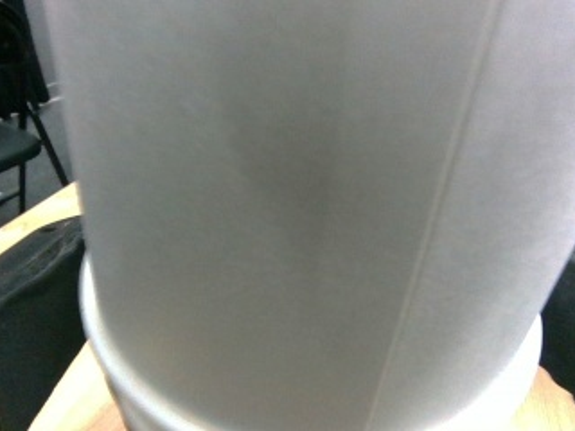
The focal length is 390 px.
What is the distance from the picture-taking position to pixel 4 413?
2.31 inches

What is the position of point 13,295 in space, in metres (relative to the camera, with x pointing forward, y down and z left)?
(0.060, 0.013, 0.045)

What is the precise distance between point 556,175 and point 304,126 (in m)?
0.027

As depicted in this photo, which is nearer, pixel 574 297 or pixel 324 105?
pixel 324 105

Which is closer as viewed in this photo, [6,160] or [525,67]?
[525,67]

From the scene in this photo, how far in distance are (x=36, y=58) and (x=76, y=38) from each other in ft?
8.785

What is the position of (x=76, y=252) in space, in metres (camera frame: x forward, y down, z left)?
(0.072, 0.007, 0.041)

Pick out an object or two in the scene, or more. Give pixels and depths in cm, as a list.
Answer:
- cup wall (309, 180): 3.8 cm

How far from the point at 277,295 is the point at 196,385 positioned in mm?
21

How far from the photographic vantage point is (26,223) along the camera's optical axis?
45.1cm

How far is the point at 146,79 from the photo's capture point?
0.037 m

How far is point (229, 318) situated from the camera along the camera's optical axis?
47 millimetres

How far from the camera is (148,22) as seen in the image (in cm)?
3.5

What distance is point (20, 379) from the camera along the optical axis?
0.062 m

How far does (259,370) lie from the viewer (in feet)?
0.163

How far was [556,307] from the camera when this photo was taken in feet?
0.240

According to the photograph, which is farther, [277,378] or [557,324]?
[557,324]
